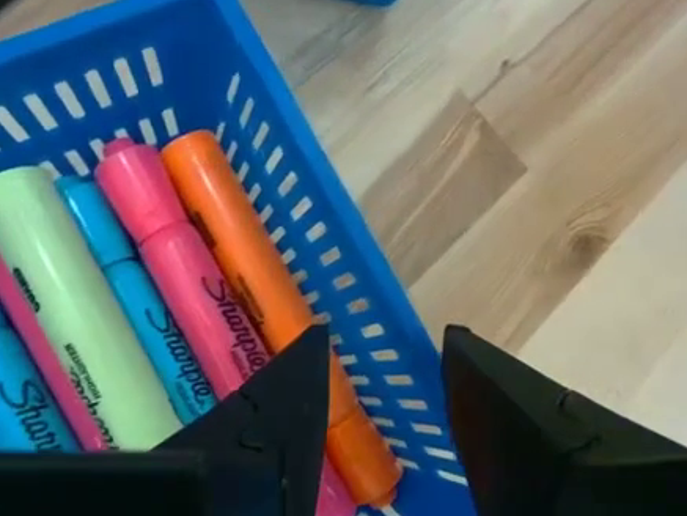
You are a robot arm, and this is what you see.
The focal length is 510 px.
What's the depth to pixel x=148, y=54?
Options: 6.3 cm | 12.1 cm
12.1 cm
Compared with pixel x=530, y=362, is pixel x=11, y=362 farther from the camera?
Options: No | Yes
No
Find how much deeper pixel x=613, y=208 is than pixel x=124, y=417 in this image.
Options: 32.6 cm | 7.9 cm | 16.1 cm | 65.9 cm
7.9 cm
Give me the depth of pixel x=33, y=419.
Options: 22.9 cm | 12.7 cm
12.7 cm
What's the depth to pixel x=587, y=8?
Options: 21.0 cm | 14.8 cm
21.0 cm
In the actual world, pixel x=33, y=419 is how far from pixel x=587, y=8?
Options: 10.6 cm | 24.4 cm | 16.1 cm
24.4 cm
